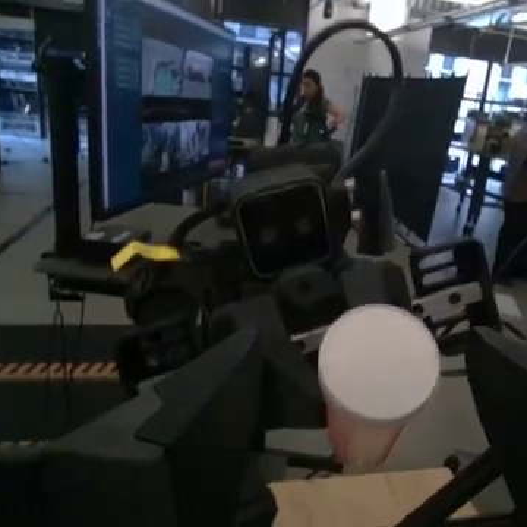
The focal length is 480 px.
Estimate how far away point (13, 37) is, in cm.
470.5
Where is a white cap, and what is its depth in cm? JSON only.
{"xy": [376, 363], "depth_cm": 9.1}
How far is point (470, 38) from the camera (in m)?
4.89
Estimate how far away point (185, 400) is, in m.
0.07
